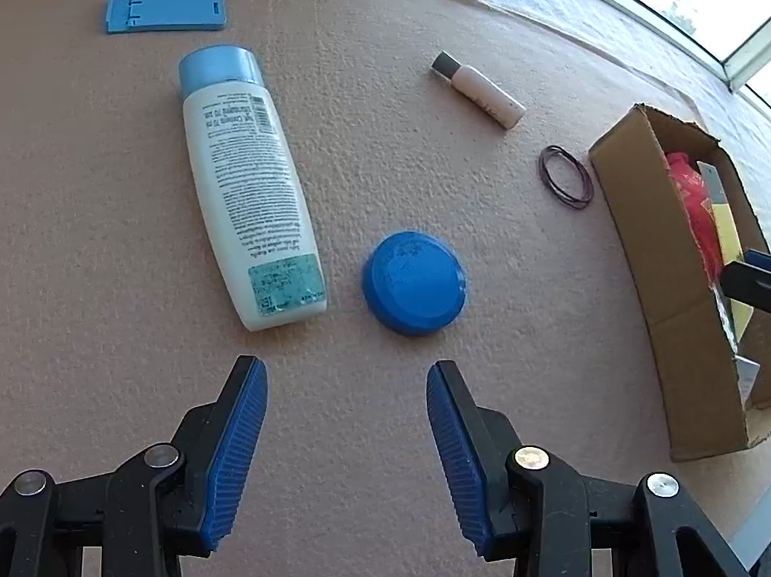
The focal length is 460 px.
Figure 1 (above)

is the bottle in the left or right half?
left

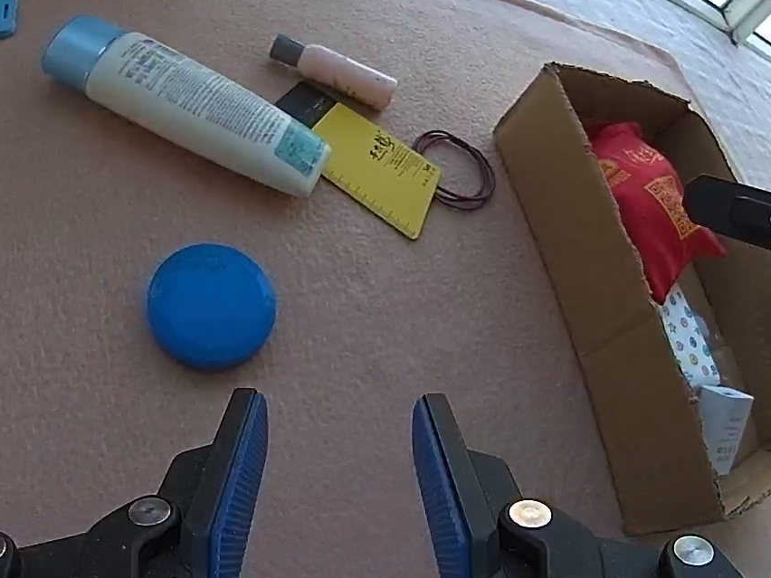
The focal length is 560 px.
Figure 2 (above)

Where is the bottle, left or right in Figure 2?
left

